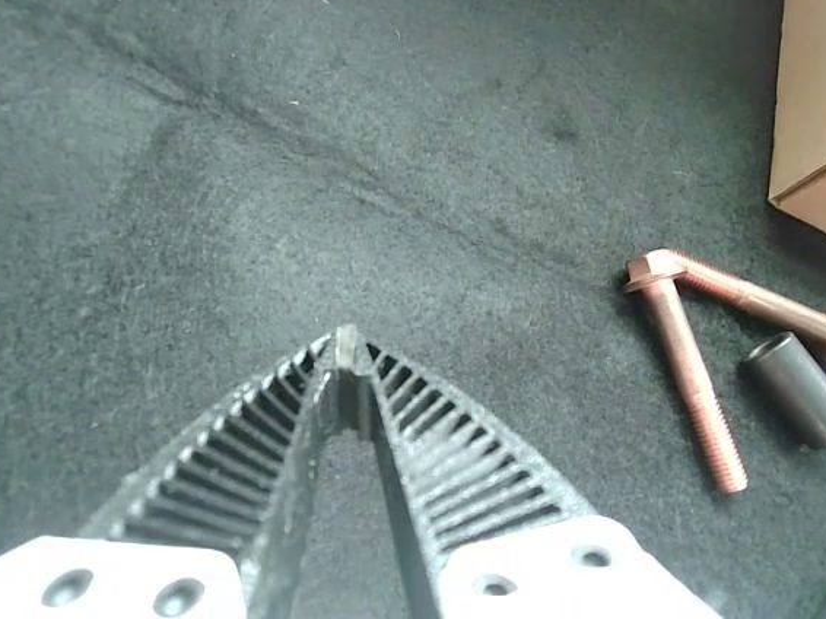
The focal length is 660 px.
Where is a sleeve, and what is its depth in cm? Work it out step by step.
Position in the image: (803, 389)
Edges: (780, 411), (825, 375)
Apparent size = √((825 - 780)² + (411 - 375)²) = 58 px
Actual size ≈ 1.7 cm
Depth = focal length × actual size / apparent size = 660 × 1.7 / 58 = 19.3 cm
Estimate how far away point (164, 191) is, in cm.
17.6
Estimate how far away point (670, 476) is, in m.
0.190
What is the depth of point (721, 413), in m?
0.194
